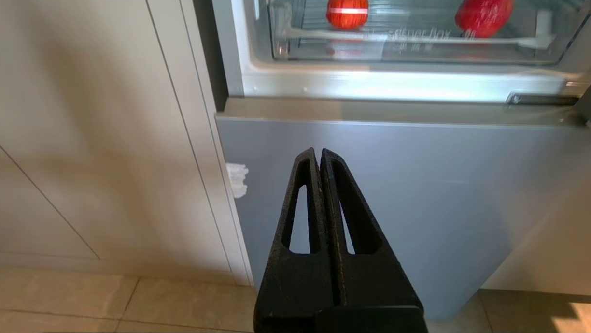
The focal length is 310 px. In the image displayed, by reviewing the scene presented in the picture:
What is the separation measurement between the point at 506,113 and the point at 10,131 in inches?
39.17

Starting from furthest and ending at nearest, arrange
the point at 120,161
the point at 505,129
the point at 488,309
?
the point at 488,309 → the point at 120,161 → the point at 505,129

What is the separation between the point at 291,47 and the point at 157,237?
2.384ft

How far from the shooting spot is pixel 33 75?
1.876 ft

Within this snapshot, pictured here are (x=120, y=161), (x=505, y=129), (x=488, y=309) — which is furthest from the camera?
(x=488, y=309)

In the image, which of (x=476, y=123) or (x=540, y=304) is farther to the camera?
(x=540, y=304)

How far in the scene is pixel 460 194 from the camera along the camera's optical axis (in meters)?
0.58

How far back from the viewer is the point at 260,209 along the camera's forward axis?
65.3 centimetres

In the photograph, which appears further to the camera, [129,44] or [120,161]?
[120,161]

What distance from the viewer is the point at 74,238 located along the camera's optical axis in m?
1.00

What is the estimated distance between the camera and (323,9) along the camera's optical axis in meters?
0.58

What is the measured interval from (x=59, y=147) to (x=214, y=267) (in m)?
0.59

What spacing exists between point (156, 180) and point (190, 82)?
309mm

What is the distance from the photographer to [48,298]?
1.10 m

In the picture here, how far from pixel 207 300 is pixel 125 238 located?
0.35m

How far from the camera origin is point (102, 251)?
3.457 ft

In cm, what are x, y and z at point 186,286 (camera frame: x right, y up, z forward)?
(-39.6, -43.5, 111.4)

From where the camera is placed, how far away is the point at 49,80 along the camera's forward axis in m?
0.58

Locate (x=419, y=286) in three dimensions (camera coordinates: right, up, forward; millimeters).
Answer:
(337, -326, 834)

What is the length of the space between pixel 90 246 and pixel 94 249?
0.074 feet

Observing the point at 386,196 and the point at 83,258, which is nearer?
the point at 386,196

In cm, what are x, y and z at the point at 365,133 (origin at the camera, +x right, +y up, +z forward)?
(11.2, 5.3, 50.2)

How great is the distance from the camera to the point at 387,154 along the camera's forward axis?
0.53 metres
